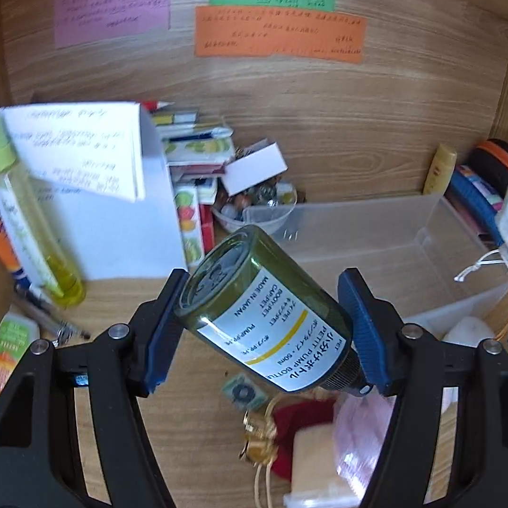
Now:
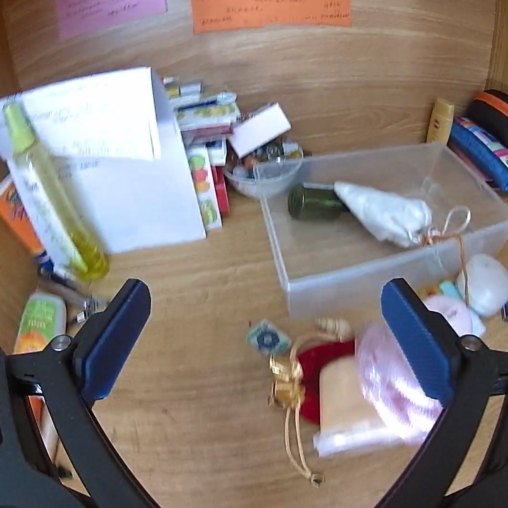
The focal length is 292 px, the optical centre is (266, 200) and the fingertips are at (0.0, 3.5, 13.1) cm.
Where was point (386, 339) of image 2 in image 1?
[367, 413]
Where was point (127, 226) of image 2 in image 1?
[107, 255]
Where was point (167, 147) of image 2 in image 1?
[152, 184]
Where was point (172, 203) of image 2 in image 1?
[154, 238]
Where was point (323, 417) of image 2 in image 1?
[294, 480]
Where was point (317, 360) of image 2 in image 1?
[293, 421]
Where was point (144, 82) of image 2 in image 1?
[131, 116]
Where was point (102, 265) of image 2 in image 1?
[78, 291]
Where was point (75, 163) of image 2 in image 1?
[56, 188]
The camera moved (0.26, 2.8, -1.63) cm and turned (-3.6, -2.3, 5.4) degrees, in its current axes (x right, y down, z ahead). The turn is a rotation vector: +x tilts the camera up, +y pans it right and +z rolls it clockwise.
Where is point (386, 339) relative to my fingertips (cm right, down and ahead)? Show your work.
In image 1: (367, 413)
Lens distortion: too large to triangulate
Estimated depth ~ 15.1 cm
Right of the camera ~ 7.3 cm
Down from the camera ~ 8.4 cm
Offset = (right, down, depth) - fingertips = (7.3, 8.4, 15.1) - (0.0, 3.5, 13.1) = (7.3, 4.9, 2.0) cm
If I closed now, would that point be between the fingertips? no
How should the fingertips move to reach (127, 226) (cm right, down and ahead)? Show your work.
In image 1: (107, 255)
Lens distortion: too large to triangulate
Estimated depth ~ 30.8 cm
Right of the camera ~ -16.0 cm
Down from the camera ~ 3.0 cm
Offset = (right, down, depth) - fingertips = (-16.0, 3.0, 30.8) - (0.0, 3.5, 13.1) = (-16.0, -0.5, 17.7) cm
If I closed now, would that point be between the fingertips? no
